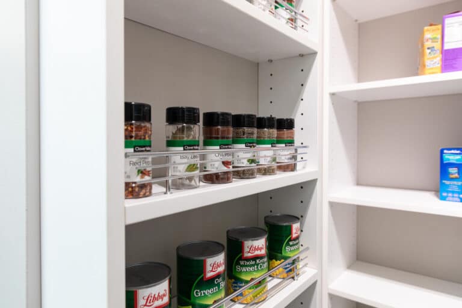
1. Next: overall length of the canned food at (246, 261). Measure in cm. Digits only.
11.9
2. Next: overall length of the clear spice jar at (137, 145). Measure in cm. Digits only.
10.7
3. Which object, the clear spice jar at (137, 145) or the canned food at (246, 261), has more distance to the camera?
canned food
4. i need the depth for the white shelf at (208, 194)
Measure in cm. Digits only.
49.8
5. Is the canned food at (246, 261)'s width under 10 cm? True or false?
true
6. Can you estimate how far the clear spice jar at (137, 145) is from the canned food at (246, 261), in cm? Digits only.
27.4
